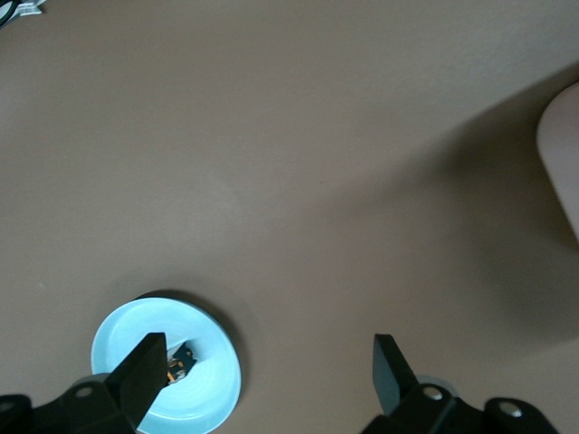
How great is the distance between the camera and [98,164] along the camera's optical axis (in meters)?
0.392

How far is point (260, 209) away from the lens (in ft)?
1.244

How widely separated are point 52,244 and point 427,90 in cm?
45.4

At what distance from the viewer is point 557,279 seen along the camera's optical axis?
1.164 ft

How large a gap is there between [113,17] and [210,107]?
0.446ft

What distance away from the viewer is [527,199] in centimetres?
34.4

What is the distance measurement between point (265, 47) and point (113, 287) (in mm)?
323

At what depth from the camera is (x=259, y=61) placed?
1.153ft

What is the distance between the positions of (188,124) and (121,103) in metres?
0.078

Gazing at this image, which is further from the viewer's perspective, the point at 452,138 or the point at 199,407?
the point at 199,407

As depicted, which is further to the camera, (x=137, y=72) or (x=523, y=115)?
(x=137, y=72)

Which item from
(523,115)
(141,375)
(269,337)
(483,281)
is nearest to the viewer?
(141,375)

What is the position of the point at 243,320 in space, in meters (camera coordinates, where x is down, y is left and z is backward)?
(0.115, 0.056, -0.406)

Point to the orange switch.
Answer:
[180,363]

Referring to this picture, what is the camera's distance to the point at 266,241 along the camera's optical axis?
1.263 ft

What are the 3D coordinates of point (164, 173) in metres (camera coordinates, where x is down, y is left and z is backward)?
(-0.053, 0.141, -0.385)

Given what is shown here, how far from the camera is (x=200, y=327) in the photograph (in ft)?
1.334

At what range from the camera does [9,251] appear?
0.427 metres
